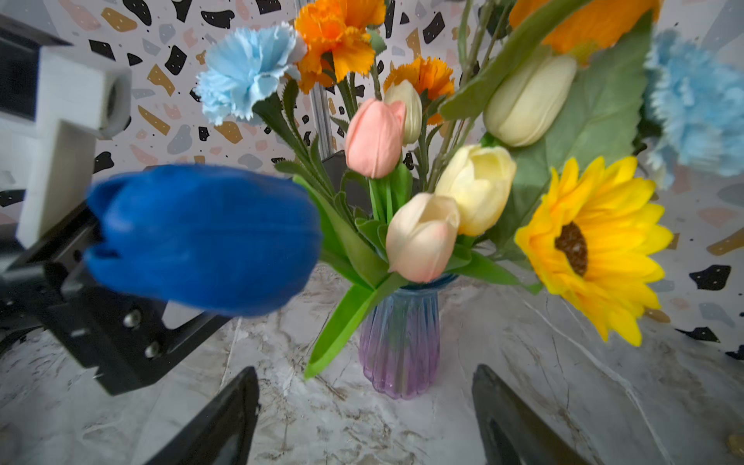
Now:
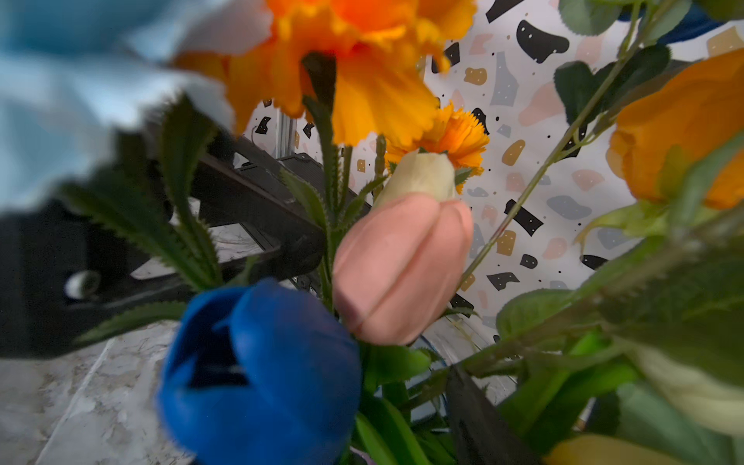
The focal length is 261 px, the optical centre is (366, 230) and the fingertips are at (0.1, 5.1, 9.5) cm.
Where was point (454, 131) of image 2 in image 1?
[428, 73]
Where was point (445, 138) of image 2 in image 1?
[422, 79]
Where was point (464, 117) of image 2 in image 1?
[432, 62]
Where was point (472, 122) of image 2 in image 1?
[438, 64]
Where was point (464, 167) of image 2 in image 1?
[441, 94]
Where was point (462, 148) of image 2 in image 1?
[436, 82]
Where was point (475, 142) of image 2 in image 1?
[442, 75]
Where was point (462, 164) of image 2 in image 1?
[440, 93]
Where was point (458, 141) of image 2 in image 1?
[432, 79]
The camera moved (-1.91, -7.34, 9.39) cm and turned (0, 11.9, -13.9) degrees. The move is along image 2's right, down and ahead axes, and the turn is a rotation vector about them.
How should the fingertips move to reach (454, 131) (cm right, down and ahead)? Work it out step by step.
Same point in image 1: (428, 73)
Lens distortion: small, but non-square pixels can throw off triangulation
Estimated depth ≈ 16.2 cm
Right of the camera ≈ 5.5 cm
Down from the camera ≈ -5.8 cm
From the fingertips = (right, down, depth) - fingertips = (5.5, -5.8, 16.2) - (0.1, 5.1, 9.5) = (5.4, -10.9, 6.7) cm
Between the fingers? no
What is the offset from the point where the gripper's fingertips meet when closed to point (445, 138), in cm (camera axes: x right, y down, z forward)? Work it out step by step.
Same point in image 1: (422, 79)
Lens distortion: small, but non-square pixels can throw off triangulation
Estimated depth ≈ 16.4 cm
Right of the camera ≈ 5.0 cm
Down from the camera ≈ -5.4 cm
From the fingertips = (right, down, depth) - fingertips = (5.0, -5.4, 16.4) - (0.1, 5.1, 9.5) = (4.9, -10.5, 6.9) cm
Between the fingers? no
